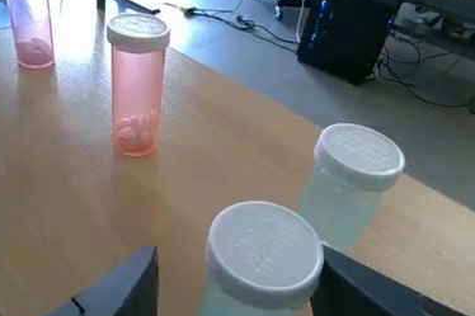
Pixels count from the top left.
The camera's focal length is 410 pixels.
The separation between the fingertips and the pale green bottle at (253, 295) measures 1.1 inches.
